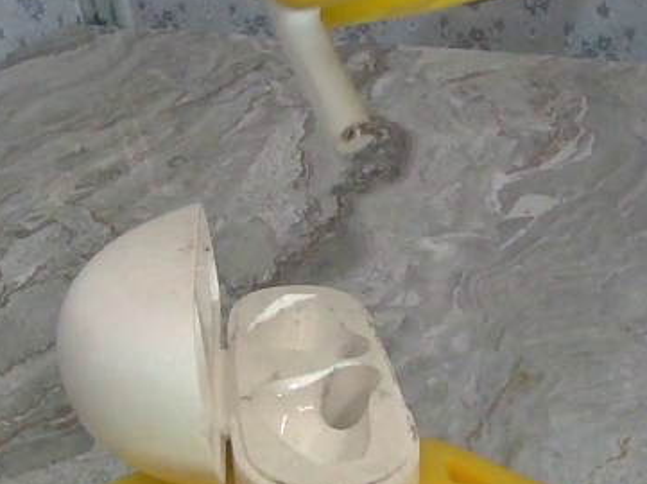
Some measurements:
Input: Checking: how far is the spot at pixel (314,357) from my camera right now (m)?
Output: Depth: 0.09 m.
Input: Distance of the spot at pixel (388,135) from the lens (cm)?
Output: 49 cm, roughly.
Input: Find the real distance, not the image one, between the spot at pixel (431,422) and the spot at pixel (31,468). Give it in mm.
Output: Around 165 mm, point to point.
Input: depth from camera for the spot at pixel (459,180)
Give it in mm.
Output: Roughly 439 mm from the viewpoint.
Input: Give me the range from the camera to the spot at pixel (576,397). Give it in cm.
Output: Looks like 30 cm.
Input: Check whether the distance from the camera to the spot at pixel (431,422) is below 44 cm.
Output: yes
